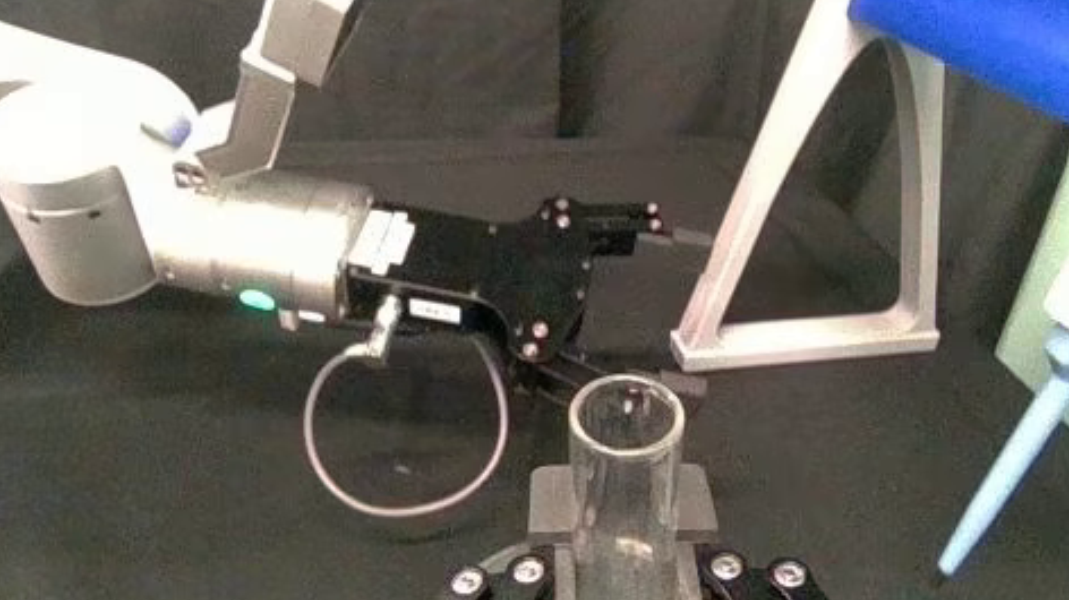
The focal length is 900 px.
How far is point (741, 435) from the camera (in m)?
0.469
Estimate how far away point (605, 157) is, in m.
0.794
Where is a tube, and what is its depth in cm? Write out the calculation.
Pixel: (626, 417)
Edge pixels: (574, 524), (676, 524)
Span in pixels = 676 − 574 = 102 px
True span ≈ 1.5 cm
Distance = focal length × true span / span in pixels = 900 × 1.5 / 102 = 13.2 cm
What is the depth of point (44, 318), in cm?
51.6
